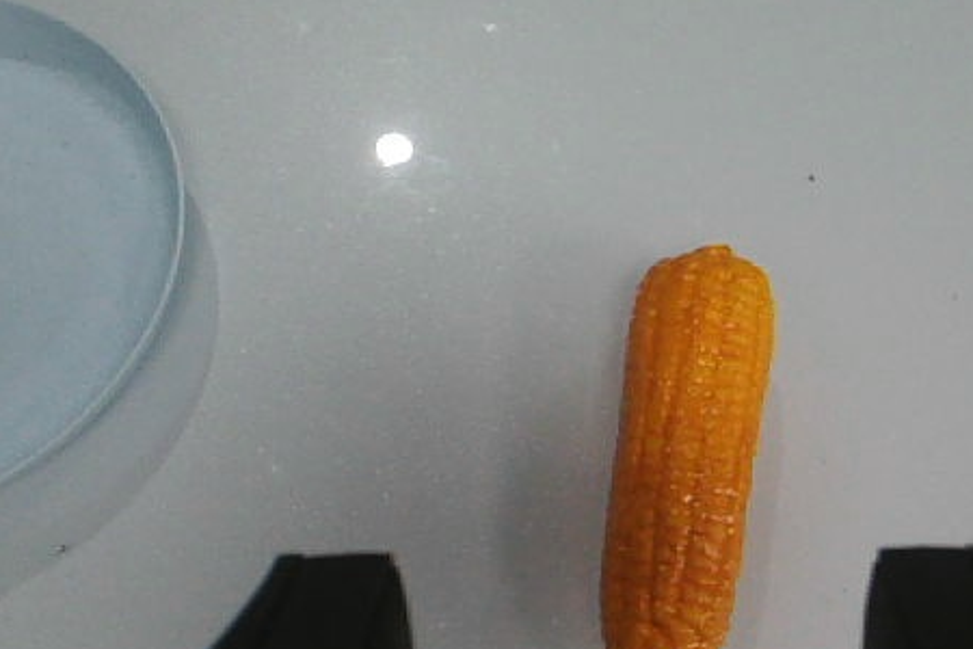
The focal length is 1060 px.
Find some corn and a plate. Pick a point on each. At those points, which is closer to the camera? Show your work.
Corn: at (701, 314), depth ≈ 30.9 cm
Plate: at (52, 174), depth ≈ 35.9 cm
Comparison: 30.9 < 35.9
Closer: corn
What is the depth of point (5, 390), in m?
0.332
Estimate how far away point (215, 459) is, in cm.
32.9
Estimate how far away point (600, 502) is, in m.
0.333
